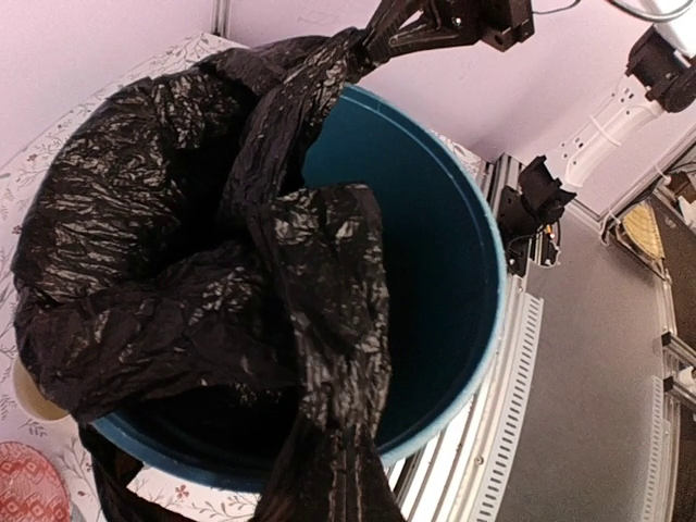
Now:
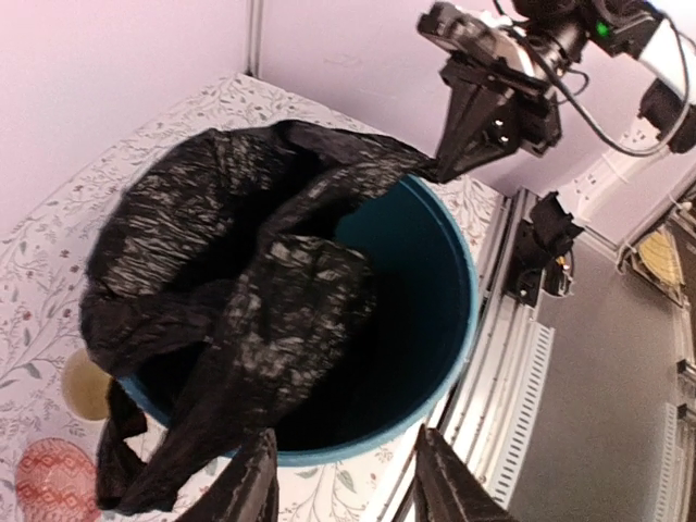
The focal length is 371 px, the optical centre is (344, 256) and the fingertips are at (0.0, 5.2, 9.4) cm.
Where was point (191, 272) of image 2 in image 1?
[147, 253]
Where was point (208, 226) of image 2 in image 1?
[157, 192]
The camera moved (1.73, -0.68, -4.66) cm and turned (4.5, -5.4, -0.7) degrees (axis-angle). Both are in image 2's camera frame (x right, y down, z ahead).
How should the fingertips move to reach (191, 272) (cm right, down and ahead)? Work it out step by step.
In image 1: (147, 253)
Lens distortion: too large to triangulate
Depth ≈ 23.3 cm
Right of the camera ≈ -10.2 cm
Down from the camera ≈ 1.1 cm
From the fingertips = (right, down, depth) - fingertips = (-10.2, 1.1, 23.3) - (0.0, 5.2, 9.4) = (-10.2, -4.1, 13.9) cm
Would the fingertips close on that exact spot? no
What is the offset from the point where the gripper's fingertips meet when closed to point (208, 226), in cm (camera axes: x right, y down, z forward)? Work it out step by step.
In image 1: (157, 192)
Lens distortion: too large to triangulate
Depth ≈ 24.5 cm
Right of the camera ≈ -9.5 cm
Down from the camera ≈ -2.0 cm
From the fingertips = (right, down, depth) - fingertips = (-9.5, -2.0, 24.5) - (0.0, 5.2, 9.4) = (-9.5, -7.2, 15.1) cm
Would the fingertips close on that exact spot? no
